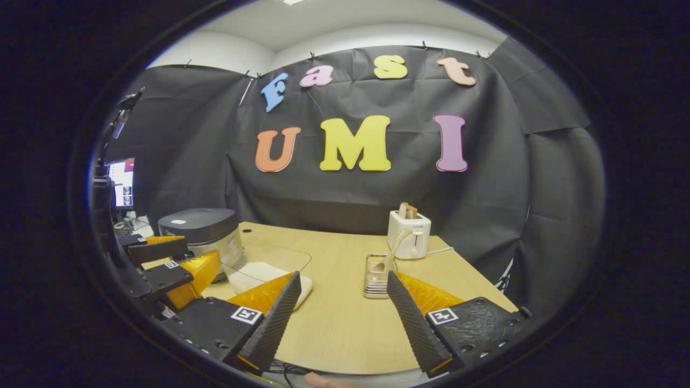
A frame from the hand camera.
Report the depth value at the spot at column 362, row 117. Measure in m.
approximately 0.761 metres
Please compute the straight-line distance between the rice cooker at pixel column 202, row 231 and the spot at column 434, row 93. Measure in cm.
approximately 108.3 centimetres
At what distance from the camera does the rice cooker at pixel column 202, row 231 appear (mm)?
approximately 302 millimetres
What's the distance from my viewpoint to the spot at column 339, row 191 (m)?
approximately 0.856 metres
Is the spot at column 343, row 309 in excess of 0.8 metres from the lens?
no
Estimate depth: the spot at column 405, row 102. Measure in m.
approximately 0.678 metres
